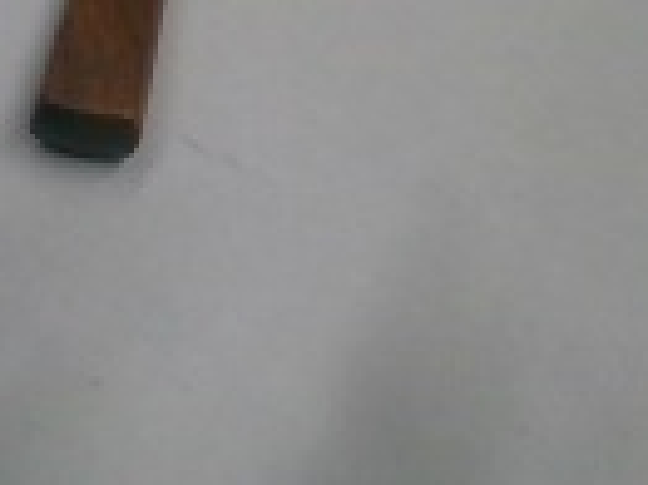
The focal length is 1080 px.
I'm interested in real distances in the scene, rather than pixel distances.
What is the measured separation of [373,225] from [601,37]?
0.064 meters

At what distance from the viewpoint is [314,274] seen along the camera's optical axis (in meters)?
0.159

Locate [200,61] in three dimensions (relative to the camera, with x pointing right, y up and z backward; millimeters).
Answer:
(-20, 30, -175)

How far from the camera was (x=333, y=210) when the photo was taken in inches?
6.53

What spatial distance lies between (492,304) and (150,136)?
0.056 m

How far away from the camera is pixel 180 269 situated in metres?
0.153

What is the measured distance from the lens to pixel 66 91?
15.2 centimetres

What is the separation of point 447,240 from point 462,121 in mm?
24

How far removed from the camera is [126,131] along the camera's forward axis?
15.4 centimetres

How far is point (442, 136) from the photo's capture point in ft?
0.589

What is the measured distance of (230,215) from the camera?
0.160m

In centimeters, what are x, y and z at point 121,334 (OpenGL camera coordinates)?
(-2.8, -1.2, -14.5)

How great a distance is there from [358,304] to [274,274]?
12mm

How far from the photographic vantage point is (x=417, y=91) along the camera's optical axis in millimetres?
184

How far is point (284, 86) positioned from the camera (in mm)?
177

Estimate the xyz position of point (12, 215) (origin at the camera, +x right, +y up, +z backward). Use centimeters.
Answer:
(-4.5, 0.4, -15.0)

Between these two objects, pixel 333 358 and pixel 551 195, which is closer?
pixel 333 358

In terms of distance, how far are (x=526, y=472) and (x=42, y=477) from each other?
63mm
